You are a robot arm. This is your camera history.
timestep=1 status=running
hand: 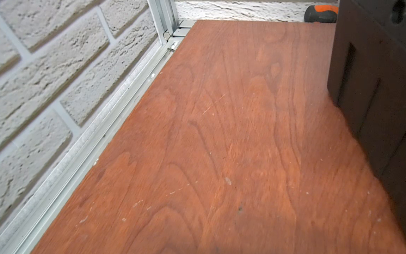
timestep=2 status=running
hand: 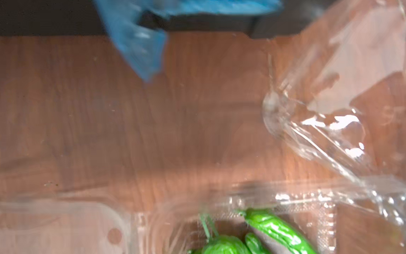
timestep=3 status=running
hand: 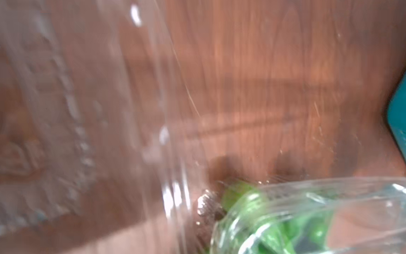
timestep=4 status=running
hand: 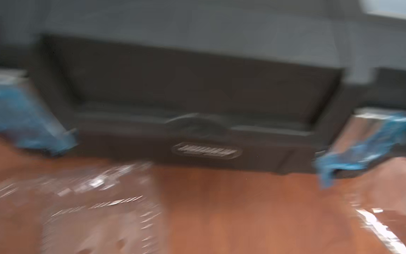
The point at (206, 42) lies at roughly 5.0 inches from the camera.
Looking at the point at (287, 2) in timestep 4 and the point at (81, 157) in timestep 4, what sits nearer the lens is the point at (287, 2) in timestep 4.
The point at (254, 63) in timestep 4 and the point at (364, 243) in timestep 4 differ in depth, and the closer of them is the point at (254, 63) in timestep 4.
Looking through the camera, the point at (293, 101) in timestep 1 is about 9.9 inches away.
